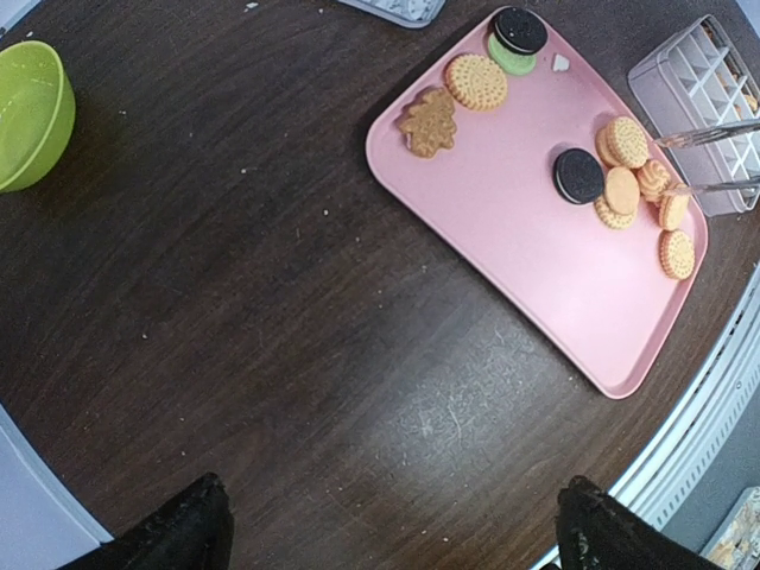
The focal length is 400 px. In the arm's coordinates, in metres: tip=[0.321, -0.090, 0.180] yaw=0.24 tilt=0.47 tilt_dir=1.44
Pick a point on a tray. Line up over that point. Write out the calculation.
Tray: pixel (591, 285)
Going straight down, the gripper lands at: (347, 378)
Error right in the image ≈ 0.196 m
Error up in the image ≈ 0.066 m
Image right, in the arm's axes = (cos(yaw), sin(yaw)) = (cos(0.24), sin(0.24)) = (0.971, 0.238)
Image up, in the arm's axes = (-sin(yaw), cos(yaw)) = (-0.238, 0.971)
Move = error right · image right + error up · image up = 0.196 · (0.971, 0.238) + 0.066 · (-0.238, 0.971) = (0.175, 0.111) m
Target = tip + move = (0.321, -0.090) + (0.175, 0.111) = (0.496, 0.021) m
Distance to move = √(0.175² + 0.111²) = 0.207 m
Lined up before the move (within 0.02 m)? 0.207 ≥ 0.02, so no
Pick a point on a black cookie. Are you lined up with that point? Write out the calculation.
Black cookie: pixel (578, 177)
Going straight down, the gripper lands at: (347, 378)
Error right in the image ≈ 0.177 m
Error up in the image ≈ 0.150 m
Image right, in the arm's axes = (cos(yaw), sin(yaw)) = (cos(0.24), sin(0.24)) = (0.971, 0.238)
Image up, in the arm's axes = (-sin(yaw), cos(yaw)) = (-0.238, 0.971)
Move = error right · image right + error up · image up = 0.177 · (0.971, 0.238) + 0.150 · (-0.238, 0.971) = (0.136, 0.188) m
Target = tip + move = (0.321, -0.090) + (0.136, 0.188) = (0.457, 0.098) m
Distance to move = √(0.136² + 0.188²) = 0.232 m
Lined up (within 0.02 m)? 0.232 ≥ 0.02, so no
